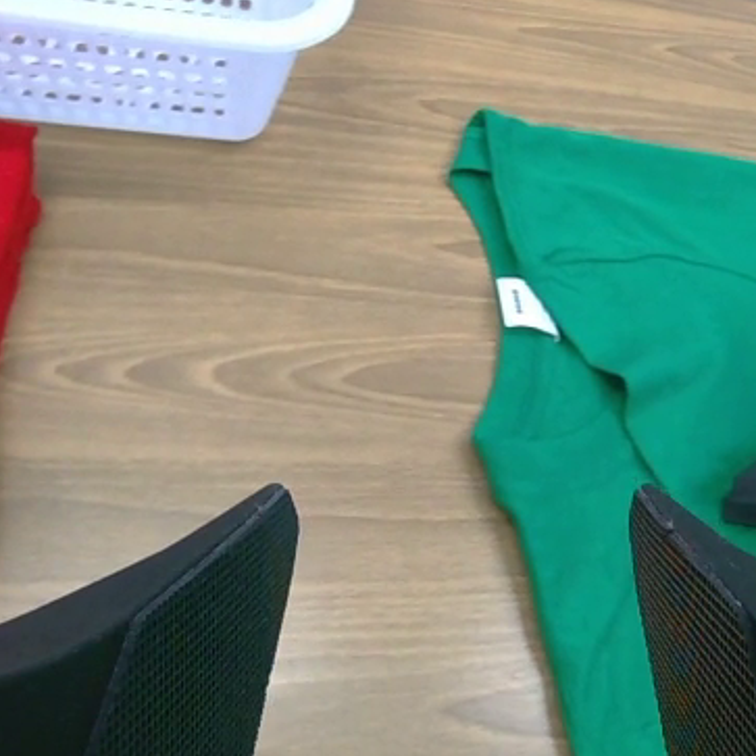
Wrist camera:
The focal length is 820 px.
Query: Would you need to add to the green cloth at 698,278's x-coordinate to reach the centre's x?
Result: No.
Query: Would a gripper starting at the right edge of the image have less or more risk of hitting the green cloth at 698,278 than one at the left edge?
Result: More.
